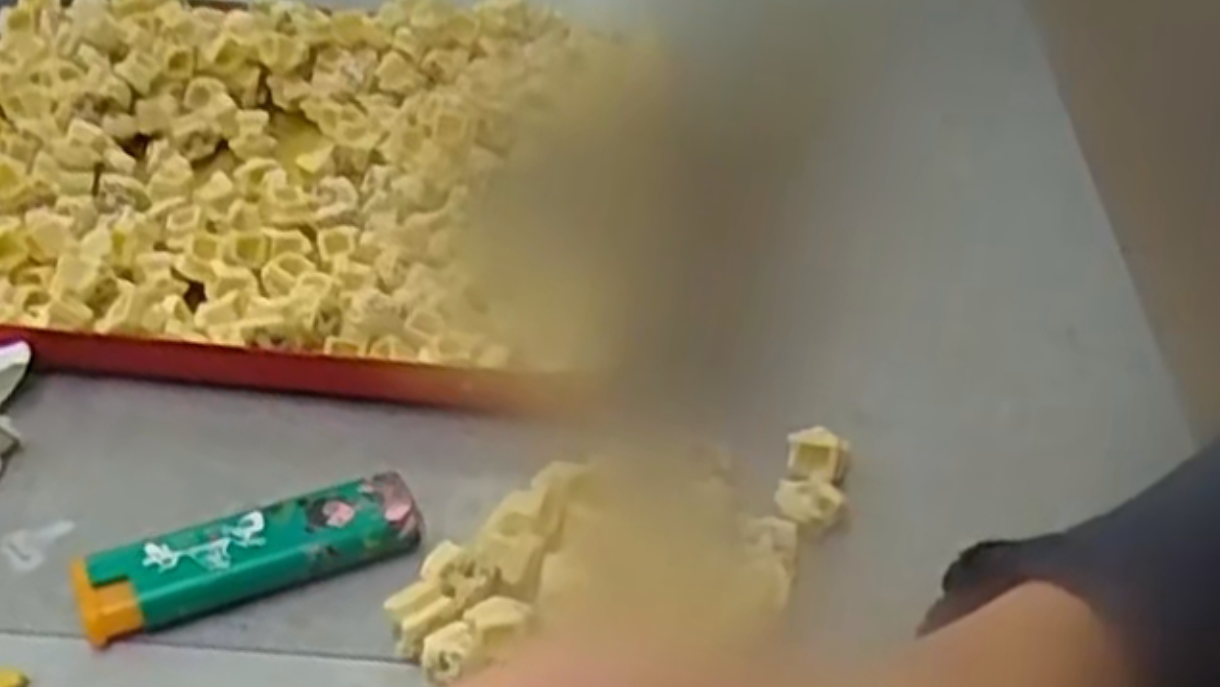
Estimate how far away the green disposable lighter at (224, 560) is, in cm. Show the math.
Edges: (76, 606), (415, 503)
Actual span: about 8.4 cm
Span in pixels = sqrt((415 - 76)^2 + (606 - 503)^2) = 354 px
Focal length: about 1420 px
Distance from the camera = focal length * actual span / span in pixels = 1420 * 8.4 / 354 = 33.7 cm
